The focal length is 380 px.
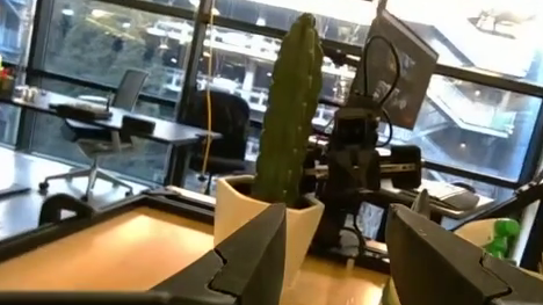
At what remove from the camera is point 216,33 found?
362.2cm

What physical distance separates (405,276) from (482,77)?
3.589 m

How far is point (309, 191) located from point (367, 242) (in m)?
0.311

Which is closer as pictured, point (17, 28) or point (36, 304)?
point (36, 304)

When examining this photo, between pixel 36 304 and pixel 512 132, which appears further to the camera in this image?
pixel 512 132

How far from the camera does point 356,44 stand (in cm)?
336.6

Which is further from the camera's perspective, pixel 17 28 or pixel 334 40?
pixel 17 28

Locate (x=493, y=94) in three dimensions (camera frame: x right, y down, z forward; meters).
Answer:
(1.941, -0.508, 3.127)

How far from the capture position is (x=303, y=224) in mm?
464

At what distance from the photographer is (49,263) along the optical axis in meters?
0.480

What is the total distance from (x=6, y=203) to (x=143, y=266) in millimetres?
2830

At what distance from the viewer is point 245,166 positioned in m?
3.064

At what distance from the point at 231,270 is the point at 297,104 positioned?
1.338ft

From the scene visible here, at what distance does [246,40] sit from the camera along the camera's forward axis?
11.723 feet

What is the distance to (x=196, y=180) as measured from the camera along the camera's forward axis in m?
2.846

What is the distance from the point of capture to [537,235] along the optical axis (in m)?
0.602

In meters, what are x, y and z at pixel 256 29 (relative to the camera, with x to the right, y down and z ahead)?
(-0.130, -1.152, 3.543)
